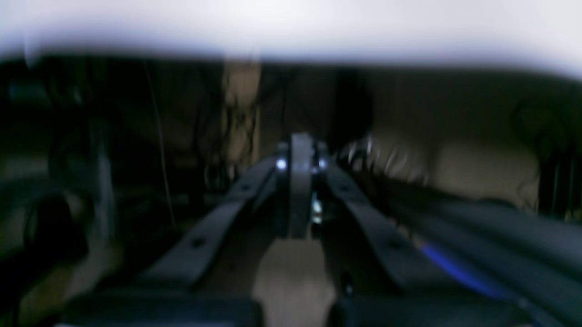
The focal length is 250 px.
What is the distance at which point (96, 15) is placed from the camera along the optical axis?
126 mm
